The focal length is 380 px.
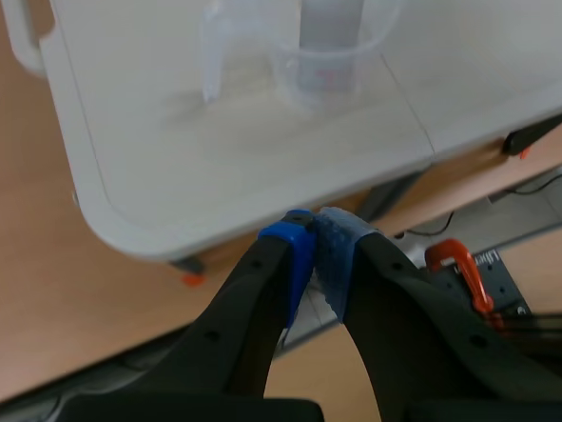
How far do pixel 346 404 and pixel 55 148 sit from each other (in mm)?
522

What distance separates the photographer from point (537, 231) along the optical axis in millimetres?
520

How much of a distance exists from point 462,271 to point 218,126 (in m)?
0.347

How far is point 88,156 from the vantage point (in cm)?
29.8

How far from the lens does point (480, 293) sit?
0.445 m

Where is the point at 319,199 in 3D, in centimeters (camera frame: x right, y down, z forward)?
(3.1, -0.9, 29.6)

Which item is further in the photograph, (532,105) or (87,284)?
(87,284)

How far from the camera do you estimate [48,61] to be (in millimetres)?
321

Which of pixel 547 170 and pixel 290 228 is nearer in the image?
pixel 290 228

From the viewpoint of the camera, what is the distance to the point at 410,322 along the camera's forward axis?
78mm

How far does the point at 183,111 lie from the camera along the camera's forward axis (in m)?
0.312

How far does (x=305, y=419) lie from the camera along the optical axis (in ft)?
0.146

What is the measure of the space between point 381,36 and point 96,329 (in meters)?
0.461

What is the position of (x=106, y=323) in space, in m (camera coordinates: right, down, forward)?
(-0.221, 0.142, 0.468)

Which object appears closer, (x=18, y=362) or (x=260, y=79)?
(x=260, y=79)

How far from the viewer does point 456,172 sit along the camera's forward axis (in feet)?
1.766

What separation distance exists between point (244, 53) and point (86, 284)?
35.7cm

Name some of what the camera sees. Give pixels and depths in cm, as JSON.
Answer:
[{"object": "desk", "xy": [165, 167], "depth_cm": 29.8}]
